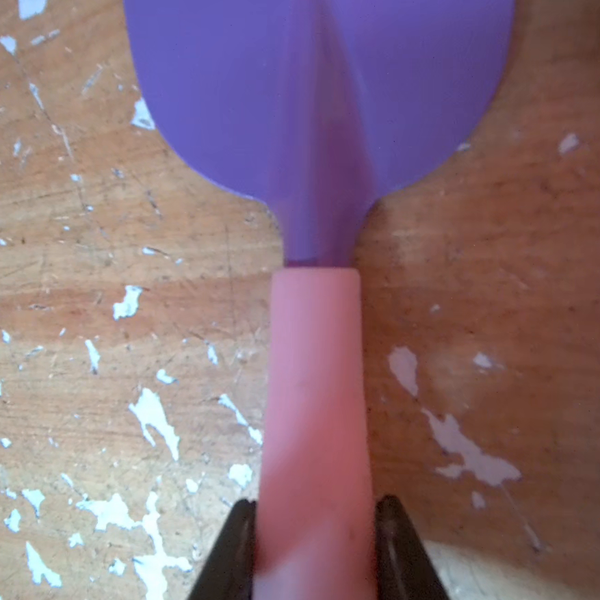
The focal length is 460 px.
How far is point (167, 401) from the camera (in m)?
0.120
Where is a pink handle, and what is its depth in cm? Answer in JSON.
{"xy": [316, 586], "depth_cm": 6.6}
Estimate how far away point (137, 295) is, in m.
0.119
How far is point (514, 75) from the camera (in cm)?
7.9
